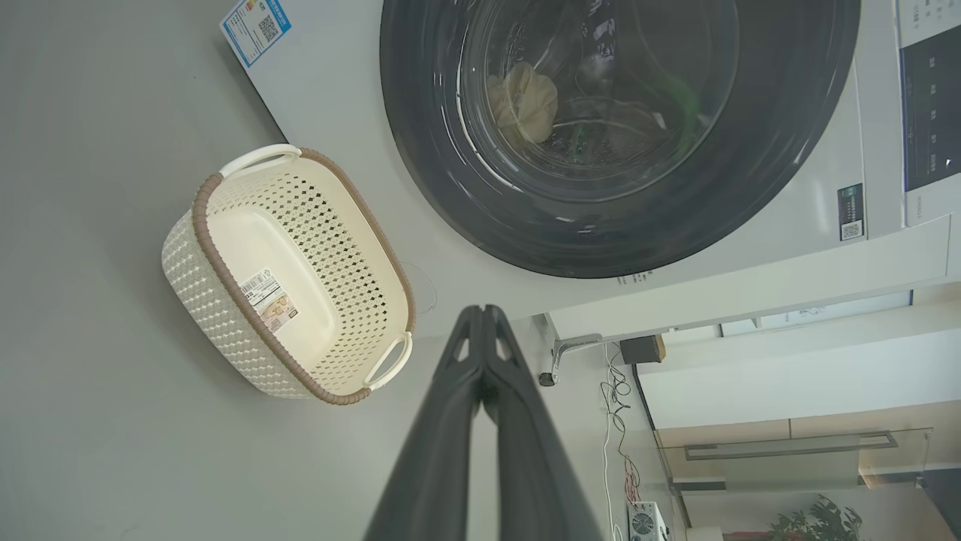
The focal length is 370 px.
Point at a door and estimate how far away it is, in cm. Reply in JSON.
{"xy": [787, 150], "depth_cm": 35.0}
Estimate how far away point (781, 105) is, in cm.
34.3
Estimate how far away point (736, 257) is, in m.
0.439
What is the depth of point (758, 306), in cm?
113.5
